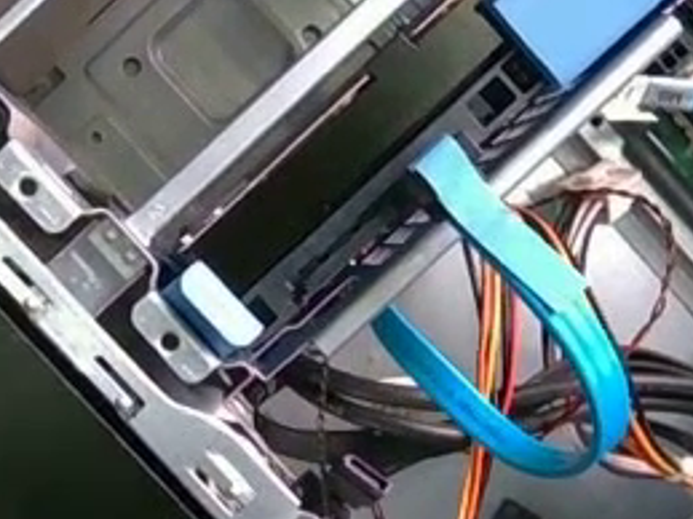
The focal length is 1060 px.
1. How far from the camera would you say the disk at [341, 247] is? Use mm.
about 191 mm
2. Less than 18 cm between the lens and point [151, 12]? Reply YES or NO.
NO
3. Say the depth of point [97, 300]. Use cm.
about 18.1 cm
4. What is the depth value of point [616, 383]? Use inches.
about 7.3 in
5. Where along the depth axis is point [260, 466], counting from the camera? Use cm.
about 17.4 cm
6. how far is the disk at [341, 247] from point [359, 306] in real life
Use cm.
about 1.2 cm
